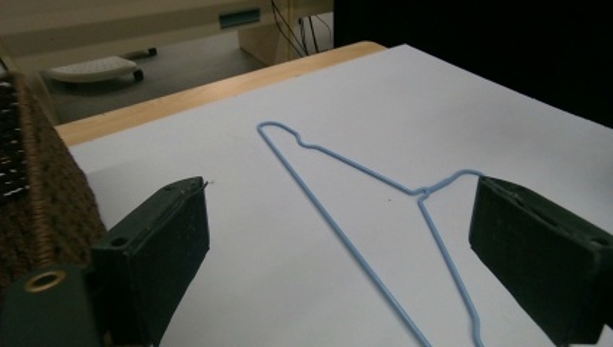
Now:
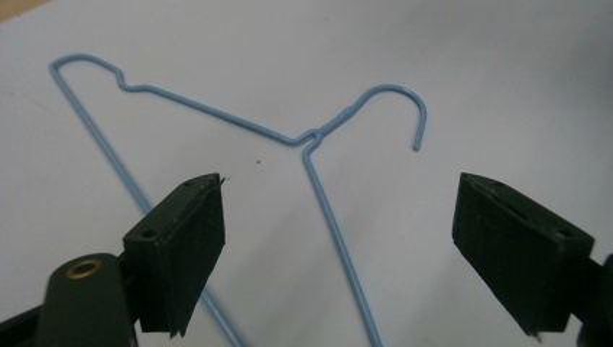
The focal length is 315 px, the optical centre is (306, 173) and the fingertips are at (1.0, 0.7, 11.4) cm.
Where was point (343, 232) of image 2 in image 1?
[447, 249]
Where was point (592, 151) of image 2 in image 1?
out of view
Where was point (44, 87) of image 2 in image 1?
[253, 136]
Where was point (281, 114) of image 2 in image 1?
[402, 176]
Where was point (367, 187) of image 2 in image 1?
[461, 227]
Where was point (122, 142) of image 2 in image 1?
[304, 175]
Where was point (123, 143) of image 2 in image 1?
[305, 176]
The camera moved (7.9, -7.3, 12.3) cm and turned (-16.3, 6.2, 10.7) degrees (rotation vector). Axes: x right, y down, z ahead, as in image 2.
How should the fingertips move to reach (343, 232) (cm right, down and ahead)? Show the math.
In image 1: (447, 249)
Lens distortion: small
Corrected for the turn = (447, 249) rotated by (16.3, -6.2, -10.7) degrees = (409, 134)
Shift in y = 134 - 232 = -98 px
Pixels from centre = 134 - 173 = -39 px
Depth = (focal length * move down - pixels from centre * move ahead) / shift = (315 * (-7.3) - (-39) * 12.3) / (-98) = (-2299.5 - (-479.7)) / (-98) = -1819.8 / (-98) = 18.6 cm
Right of the camera = (x - centre x) * depth / focal length = (343 - 306) * 18.6 / 315 = 2.2 cm
Down from the camera = (y - centre y) * depth / focal length = (232 - 173) * 18.6 / 315 = 3.5 cm
From the fingertips = (right, down, depth) - fingertips = (2.2, 3.5, 18.6) - (1.0, 0.7, 11.4) = (1.2, 2.8, 7.2) cm
Is that point where the fingertips would close? no
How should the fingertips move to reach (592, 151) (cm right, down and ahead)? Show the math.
In image 1: out of view, so can't triangulate
Estimated depth ~ 21.3 cm
Right of the camera ~ 19.5 cm
Down from the camera ~ -1.6 cm
From the fingertips = (right, down, depth) - fingertips = (19.5, -1.6, 21.3) - (1.0, 0.7, 11.4) = (18.5, -2.3, 9.9) cm
Is that point where the fingertips would close? no
